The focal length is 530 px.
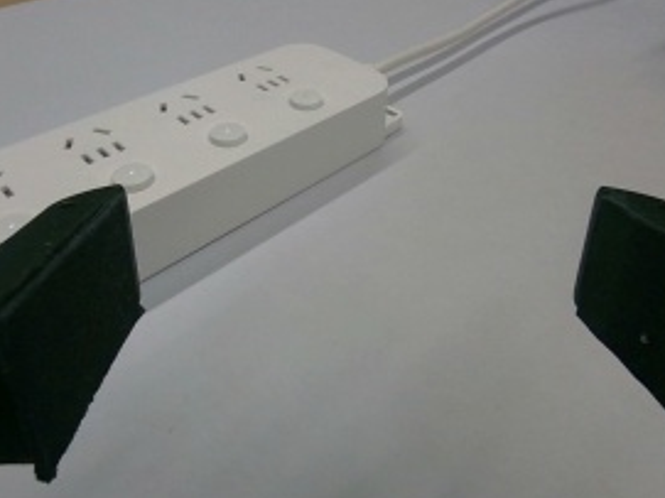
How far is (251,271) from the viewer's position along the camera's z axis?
0.200 meters

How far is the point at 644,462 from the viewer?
0.494 feet

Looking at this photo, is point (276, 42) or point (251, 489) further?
point (276, 42)

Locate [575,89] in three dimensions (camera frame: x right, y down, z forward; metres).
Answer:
(0.146, -0.096, 0.320)

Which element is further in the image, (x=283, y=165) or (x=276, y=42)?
(x=276, y=42)

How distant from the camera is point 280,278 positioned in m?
0.198

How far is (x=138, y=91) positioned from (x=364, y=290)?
0.193 m

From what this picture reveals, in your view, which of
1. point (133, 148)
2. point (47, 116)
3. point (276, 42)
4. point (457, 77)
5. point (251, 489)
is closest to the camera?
point (251, 489)

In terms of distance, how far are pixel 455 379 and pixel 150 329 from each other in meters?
0.101

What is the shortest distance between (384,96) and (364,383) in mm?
139

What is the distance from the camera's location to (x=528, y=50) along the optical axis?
36.1 centimetres

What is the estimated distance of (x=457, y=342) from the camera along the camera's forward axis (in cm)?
17.9

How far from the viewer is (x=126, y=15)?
386 mm

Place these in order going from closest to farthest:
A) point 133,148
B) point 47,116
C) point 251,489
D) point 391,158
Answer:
point 251,489
point 133,148
point 391,158
point 47,116

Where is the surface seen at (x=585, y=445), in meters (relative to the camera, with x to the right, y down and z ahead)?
(0.072, 0.056, 0.154)

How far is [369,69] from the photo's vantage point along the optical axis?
0.260m

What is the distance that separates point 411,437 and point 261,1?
0.372 metres

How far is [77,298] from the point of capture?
0.078 metres

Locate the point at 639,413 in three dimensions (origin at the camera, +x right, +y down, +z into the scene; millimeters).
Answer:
(92, 49, 162)

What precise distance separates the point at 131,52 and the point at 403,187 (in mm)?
214

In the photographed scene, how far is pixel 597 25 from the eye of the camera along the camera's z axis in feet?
1.300

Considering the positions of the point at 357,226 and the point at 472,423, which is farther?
the point at 357,226

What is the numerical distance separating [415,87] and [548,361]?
195 mm
